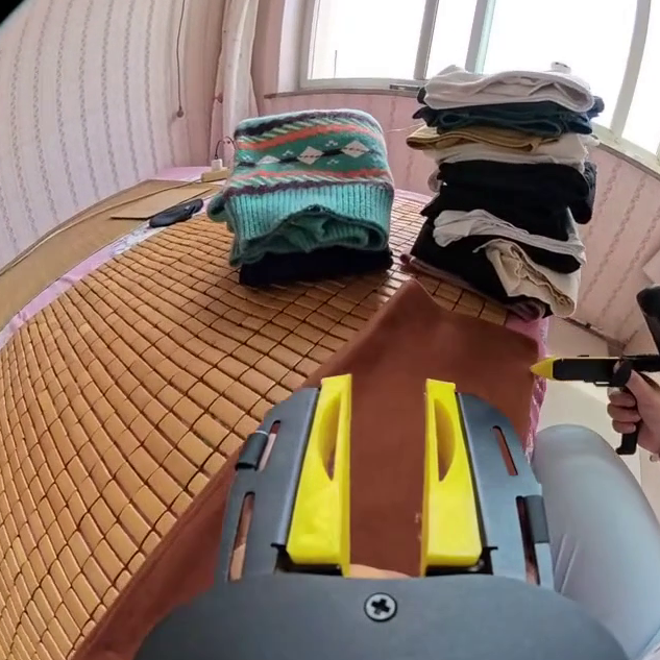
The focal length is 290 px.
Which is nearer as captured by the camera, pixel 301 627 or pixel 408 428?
pixel 301 627

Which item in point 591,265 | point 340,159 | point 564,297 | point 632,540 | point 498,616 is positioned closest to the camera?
point 498,616

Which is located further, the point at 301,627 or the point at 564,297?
the point at 564,297

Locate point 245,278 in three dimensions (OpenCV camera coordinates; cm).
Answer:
(-14.1, -8.6, 48.8)

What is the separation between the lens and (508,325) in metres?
0.406

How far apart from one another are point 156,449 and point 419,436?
28.2 cm

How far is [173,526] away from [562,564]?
1.354 ft

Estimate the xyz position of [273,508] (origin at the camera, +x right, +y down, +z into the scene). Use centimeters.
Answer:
(-1.6, 4.5, 6.7)

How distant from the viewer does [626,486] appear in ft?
0.617

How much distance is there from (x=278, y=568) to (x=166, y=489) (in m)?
0.265

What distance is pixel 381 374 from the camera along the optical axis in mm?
317

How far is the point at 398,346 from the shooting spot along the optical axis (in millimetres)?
345

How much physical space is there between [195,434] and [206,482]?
0.059 metres

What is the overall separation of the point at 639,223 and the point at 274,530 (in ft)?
5.649

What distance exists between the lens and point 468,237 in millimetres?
435

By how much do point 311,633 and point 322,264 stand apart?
0.468 meters

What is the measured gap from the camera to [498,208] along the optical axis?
1.300 ft

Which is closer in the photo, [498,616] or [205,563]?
[498,616]

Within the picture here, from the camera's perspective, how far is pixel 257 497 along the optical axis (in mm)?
70

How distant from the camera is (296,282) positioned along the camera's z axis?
1.644 ft

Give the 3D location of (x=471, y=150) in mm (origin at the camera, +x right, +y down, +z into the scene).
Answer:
(209, -300, 396)

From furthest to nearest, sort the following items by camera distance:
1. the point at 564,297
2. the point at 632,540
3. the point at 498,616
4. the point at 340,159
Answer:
the point at 340,159 > the point at 564,297 > the point at 632,540 > the point at 498,616

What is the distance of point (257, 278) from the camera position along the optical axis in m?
0.489
